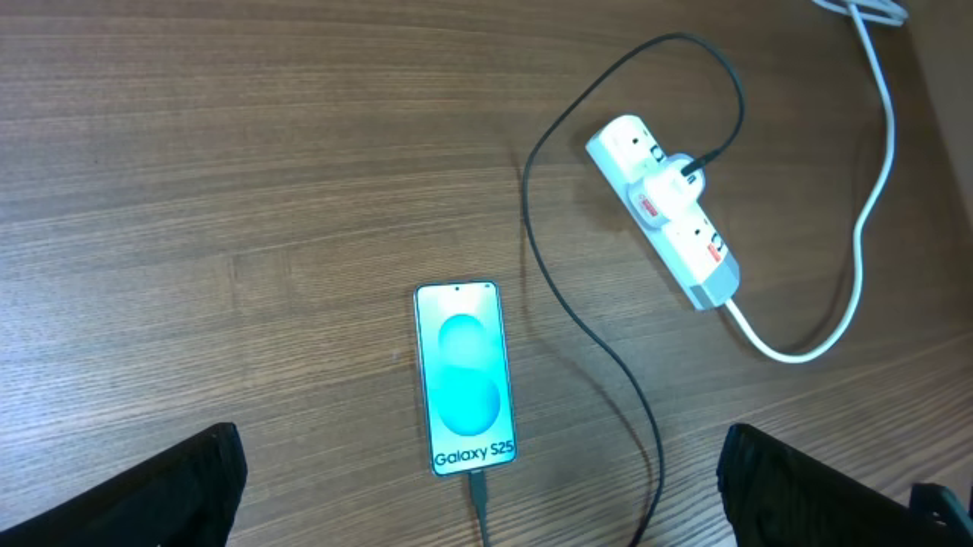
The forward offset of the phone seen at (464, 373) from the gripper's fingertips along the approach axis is 24 centimeters.
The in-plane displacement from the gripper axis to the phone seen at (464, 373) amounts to 2 centimeters left and 17 centimeters down.
